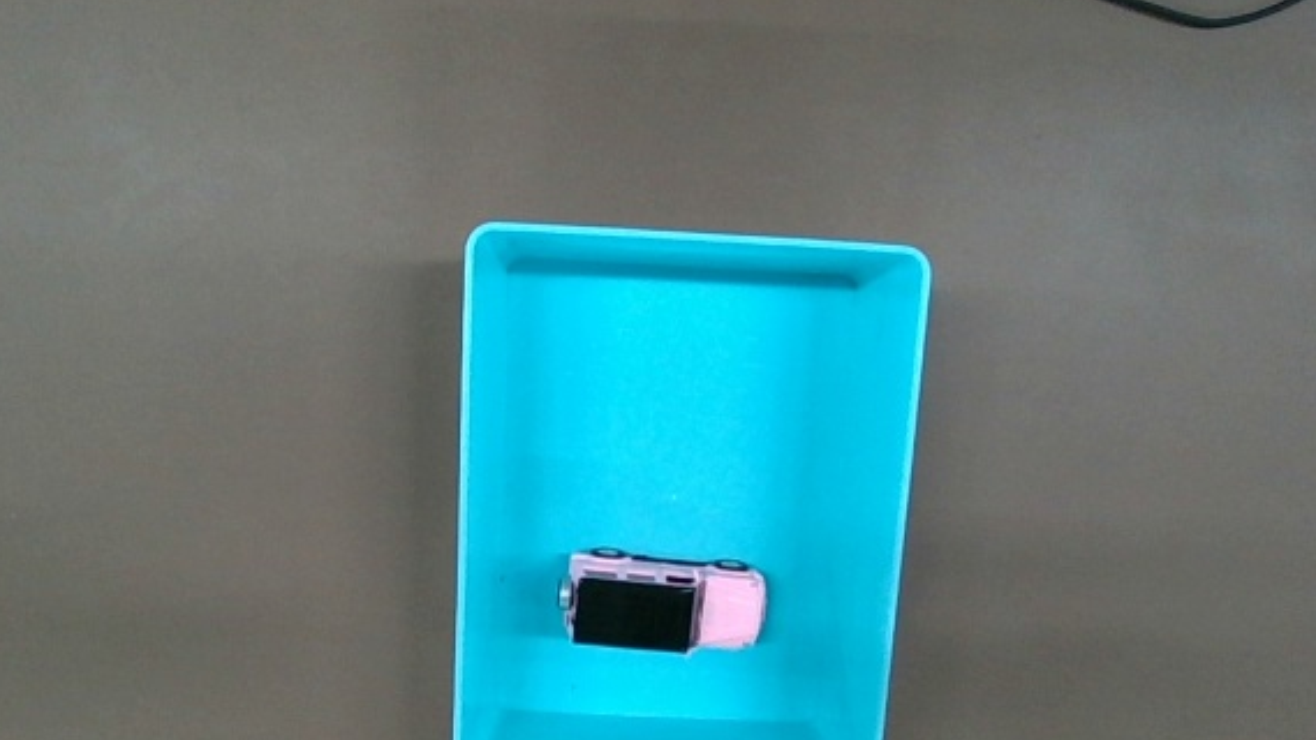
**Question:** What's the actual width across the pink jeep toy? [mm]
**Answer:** 57

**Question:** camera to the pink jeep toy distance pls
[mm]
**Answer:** 533

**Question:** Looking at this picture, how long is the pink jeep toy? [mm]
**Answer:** 126

